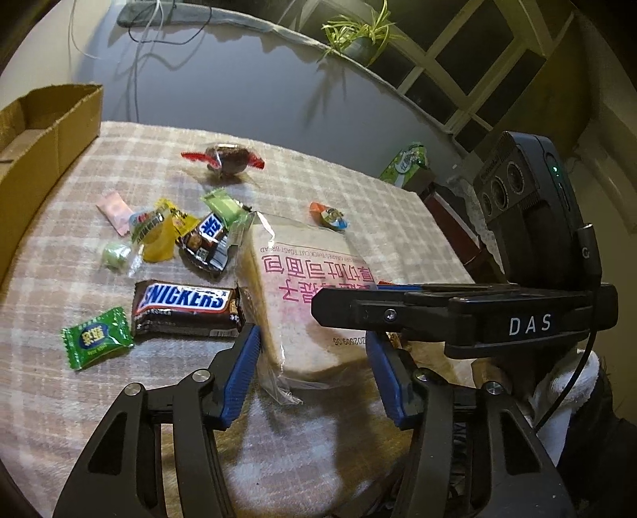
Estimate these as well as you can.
Q: Now determine: the spot at pixel column 229, row 100 or the spot at pixel column 297, row 297, which is farther from the camera?
A: the spot at pixel column 229, row 100
Q: camera distance: the spot at pixel column 233, row 236 less than the spot at pixel column 110, row 298? Reply YES or NO.
A: NO
Q: What's the depth to the spot at pixel column 452, row 264?
A: 394 mm
Q: Tell me the distance between the camera and the spot at pixel column 120, row 232.
A: 142 mm
Q: What distance is there between the spot at pixel column 241, row 232 and the spot at pixel column 233, row 236?
A: 10 mm
